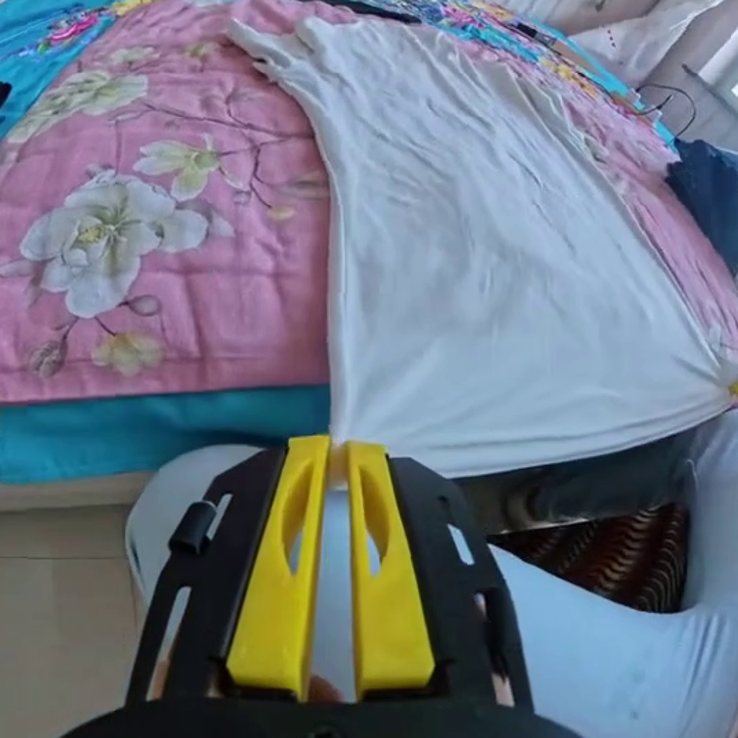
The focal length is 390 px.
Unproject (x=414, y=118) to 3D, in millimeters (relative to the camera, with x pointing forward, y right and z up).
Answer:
(419, 57, 301)

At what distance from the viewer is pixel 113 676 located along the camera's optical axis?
522 millimetres

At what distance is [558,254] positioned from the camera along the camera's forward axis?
0.376 meters

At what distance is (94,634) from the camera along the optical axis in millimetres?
551

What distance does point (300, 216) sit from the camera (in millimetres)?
300

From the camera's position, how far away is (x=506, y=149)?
46.1cm

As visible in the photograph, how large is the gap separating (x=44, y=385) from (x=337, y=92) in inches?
16.80

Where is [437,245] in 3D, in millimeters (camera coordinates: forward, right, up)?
(331, 60, 108)

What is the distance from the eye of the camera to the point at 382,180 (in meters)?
0.348

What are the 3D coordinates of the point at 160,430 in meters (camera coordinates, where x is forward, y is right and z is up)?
(0.252, -0.151, -0.041)

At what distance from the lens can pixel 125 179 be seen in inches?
10.21

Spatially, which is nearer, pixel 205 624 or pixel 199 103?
pixel 205 624

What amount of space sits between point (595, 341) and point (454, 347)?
0.172m

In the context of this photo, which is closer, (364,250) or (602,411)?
(364,250)

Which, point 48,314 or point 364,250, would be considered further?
point 364,250

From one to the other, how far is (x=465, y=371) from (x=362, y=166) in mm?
214

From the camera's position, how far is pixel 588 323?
0.360m

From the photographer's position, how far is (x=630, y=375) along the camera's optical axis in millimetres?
380

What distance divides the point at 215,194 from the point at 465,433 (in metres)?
0.277

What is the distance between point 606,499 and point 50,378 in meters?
0.857

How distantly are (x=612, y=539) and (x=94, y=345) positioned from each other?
60.5cm

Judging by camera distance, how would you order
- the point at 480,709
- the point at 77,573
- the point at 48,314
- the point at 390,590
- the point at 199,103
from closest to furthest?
the point at 480,709 → the point at 390,590 → the point at 48,314 → the point at 199,103 → the point at 77,573

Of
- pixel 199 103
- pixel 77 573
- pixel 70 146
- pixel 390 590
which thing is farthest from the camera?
pixel 77 573
